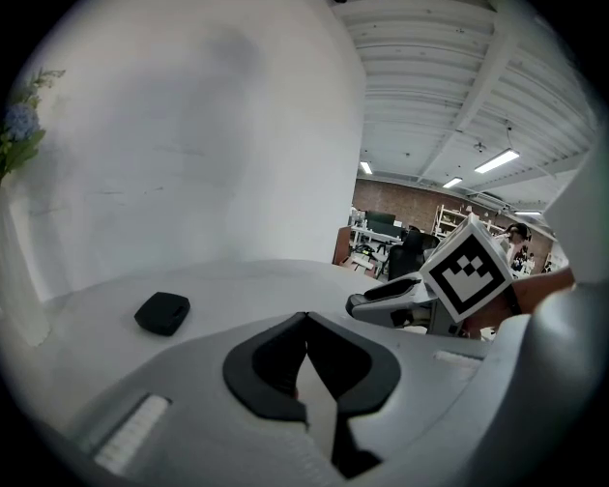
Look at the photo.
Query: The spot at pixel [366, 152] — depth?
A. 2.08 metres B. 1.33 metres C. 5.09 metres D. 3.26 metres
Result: D.
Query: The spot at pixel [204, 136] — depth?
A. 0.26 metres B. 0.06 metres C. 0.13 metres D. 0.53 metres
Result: A.
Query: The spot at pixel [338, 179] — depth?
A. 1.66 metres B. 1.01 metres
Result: B.
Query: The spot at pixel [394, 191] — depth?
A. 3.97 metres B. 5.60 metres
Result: A.
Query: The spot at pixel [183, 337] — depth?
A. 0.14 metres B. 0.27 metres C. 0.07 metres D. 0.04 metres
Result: A.
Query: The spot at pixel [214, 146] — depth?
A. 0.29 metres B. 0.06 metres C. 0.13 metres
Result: A.
